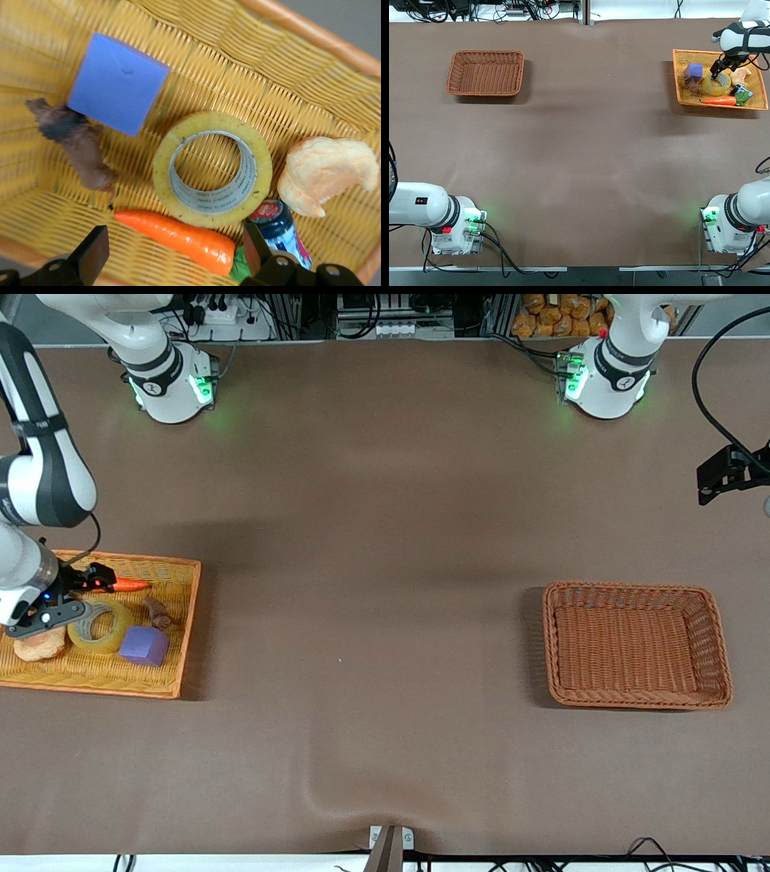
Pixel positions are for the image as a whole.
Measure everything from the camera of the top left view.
**Question:** Give me the in-plane correction for aiming the gripper at the tape at (212, 167). Give it in millimeters. Answer in a sentence.
**Answer:** The end effector points straight at the tape at (212, 167) after shifting 35 millimetres to the right and 23 millimetres up.

